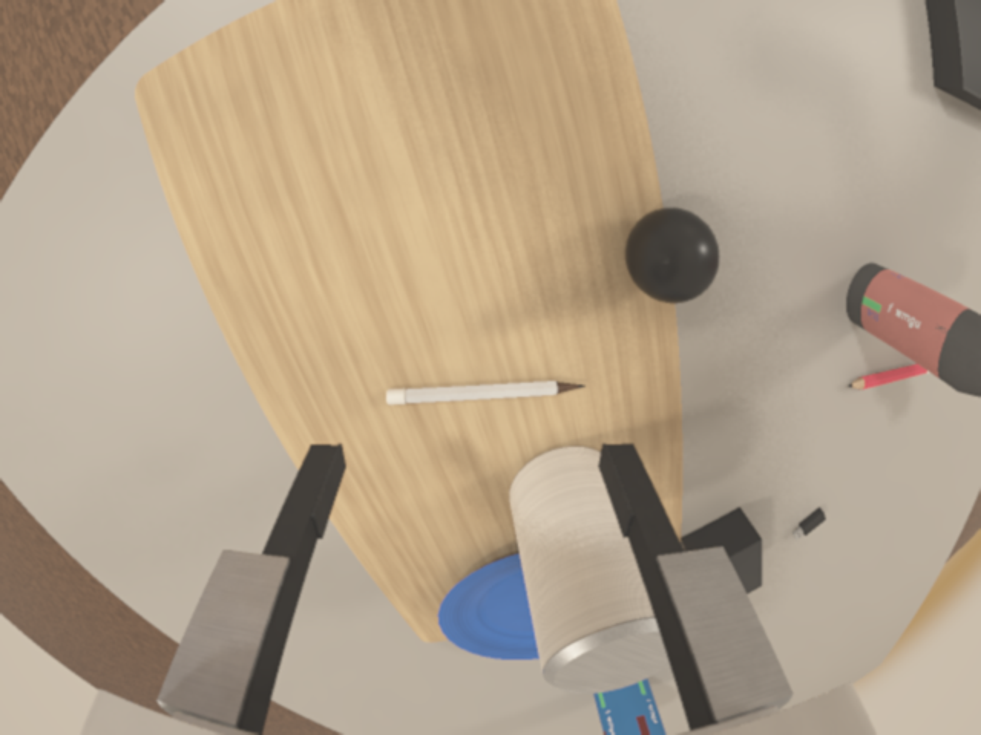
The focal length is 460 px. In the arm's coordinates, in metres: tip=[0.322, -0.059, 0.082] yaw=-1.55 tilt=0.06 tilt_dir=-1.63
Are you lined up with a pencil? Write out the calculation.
Pencil: at (479, 392)
Going straight down, the gripper lands at: (462, 356)
Gap right in the image ≈ 0.008 m
Gap up in the image ≈ -0.016 m
Image right, in the arm's axes = (cos(yaw), sin(yaw)) = (cos(-1.55), sin(-1.55)) = (0.021, -1.000)
Image up, in the arm's axes = (-sin(yaw), cos(yaw)) = (1.000, 0.021)
Move = gap right × image right + gap up × image up = 0.008 × (0.021, -1.000) + (-0.016) × (1.000, 0.021) = (-0.016, -0.008) m
Target = tip + move = (0.322, -0.059) + (-0.016, -0.008) = (0.306, -0.067) m
Distance to move = √((-0.016)² + (-0.008)²) = 0.018 m
Lined up (within 0.02 m)? 0.018 < 0.02, so yes
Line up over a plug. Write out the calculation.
Plug: at (810, 522)
Going straight down, the gripper lands at: (462, 356)
Gap right in the image ≈ 0.300 m
Gap up in the image ≈ -0.164 m
Image right, in the arm's axes = (cos(yaw), sin(yaw)) = (cos(-1.55), sin(-1.55)) = (0.021, -1.000)
Image up, in the arm's axes = (-sin(yaw), cos(yaw)) = (1.000, 0.021)
Move = gap right × image right + gap up × image up = 0.300 × (0.021, -1.000) + (-0.164) × (1.000, 0.021) = (-0.158, -0.303) m
Target = tip + move = (0.322, -0.059) + (-0.158, -0.303) = (0.164, -0.362) m
Distance to move = √((-0.158)² + (-0.303)²) = 0.342 m
Lined up before the move (within 0.02 m)? 0.342 ≥ 0.02, so no
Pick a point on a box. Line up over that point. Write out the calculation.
Box: at (734, 542)
Going straight down, the gripper lands at: (462, 356)
Gap right in the image ≈ 0.189 m
Gap up in the image ≈ -0.138 m
Image right, in the arm's axes = (cos(yaw), sin(yaw)) = (cos(-1.55), sin(-1.55)) = (0.021, -1.000)
Image up, in the arm's axes = (-sin(yaw), cos(yaw)) = (1.000, 0.021)
Move = gap right × image right + gap up × image up = 0.189 × (0.021, -1.000) + (-0.138) × (1.000, 0.021) = (-0.134, -0.192) m
Target = tip + move = (0.322, -0.059) + (-0.134, -0.192) = (0.188, -0.251) m
Distance to move = √((-0.134)² + (-0.192)²) = 0.234 m
Lined up before the move (within 0.02 m)? 0.234 ≥ 0.02, so no
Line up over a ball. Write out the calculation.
Ball: at (672, 254)
Going straight down, the gripper lands at: (462, 356)
Gap right in the image ≈ 0.080 m
Gap up in the image ≈ 0.062 m
Image right, in the arm's axes = (cos(yaw), sin(yaw)) = (cos(-1.55), sin(-1.55)) = (0.021, -1.000)
Image up, in the arm's axes = (-sin(yaw), cos(yaw)) = (1.000, 0.021)
Move = gap right × image right + gap up × image up = 0.080 × (0.021, -1.000) + 0.062 × (1.000, 0.021) = (0.064, -0.079) m
Target = tip + move = (0.322, -0.059) + (0.064, -0.079) = (0.386, -0.138) m
Distance to move = √(0.064² + (-0.079)²) = 0.102 m
Lined up before the move (within 0.02 m)? 0.102 ≥ 0.02, so no
